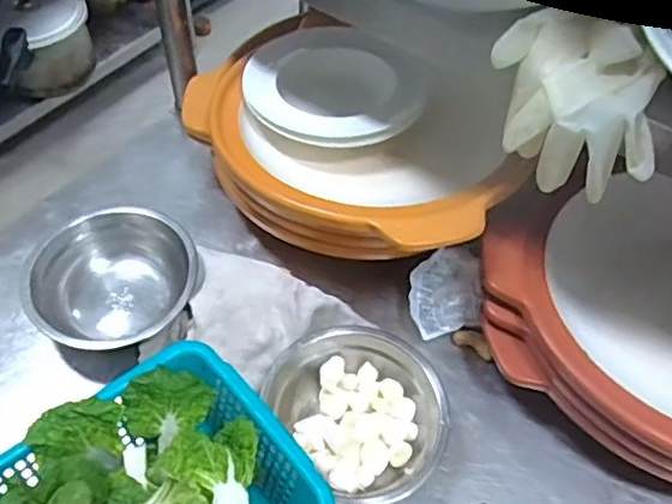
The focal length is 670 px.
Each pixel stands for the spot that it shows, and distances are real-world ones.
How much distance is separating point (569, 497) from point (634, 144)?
1.143ft

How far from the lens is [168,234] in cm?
71.4

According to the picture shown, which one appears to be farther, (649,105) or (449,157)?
(449,157)

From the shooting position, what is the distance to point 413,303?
73.0 centimetres

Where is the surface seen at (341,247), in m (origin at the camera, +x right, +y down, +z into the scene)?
(0.006, -0.005, 0.767)

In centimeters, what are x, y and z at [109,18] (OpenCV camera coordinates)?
(-73.7, -76.0, 217.7)

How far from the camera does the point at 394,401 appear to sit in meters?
0.668

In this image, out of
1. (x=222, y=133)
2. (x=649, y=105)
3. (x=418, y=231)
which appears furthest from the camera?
(x=222, y=133)

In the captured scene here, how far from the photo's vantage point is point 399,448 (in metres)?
0.642

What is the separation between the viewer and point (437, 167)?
745 millimetres

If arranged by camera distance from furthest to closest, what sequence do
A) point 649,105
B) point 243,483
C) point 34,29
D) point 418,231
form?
point 34,29 > point 418,231 > point 243,483 > point 649,105

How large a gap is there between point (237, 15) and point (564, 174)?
7.064 feet

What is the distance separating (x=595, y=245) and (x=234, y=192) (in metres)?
0.407

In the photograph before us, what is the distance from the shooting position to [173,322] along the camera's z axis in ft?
2.254

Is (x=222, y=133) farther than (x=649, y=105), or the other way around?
(x=222, y=133)

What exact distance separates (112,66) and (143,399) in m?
1.824

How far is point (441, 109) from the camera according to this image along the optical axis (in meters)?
0.782

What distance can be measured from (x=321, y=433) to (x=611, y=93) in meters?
0.399

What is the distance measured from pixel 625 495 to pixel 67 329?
1.881ft

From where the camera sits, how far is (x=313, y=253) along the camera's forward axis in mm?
786

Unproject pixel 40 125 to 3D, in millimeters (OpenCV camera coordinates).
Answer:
(-889, -381, 2010)

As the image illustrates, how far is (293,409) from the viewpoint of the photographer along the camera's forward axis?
660 millimetres
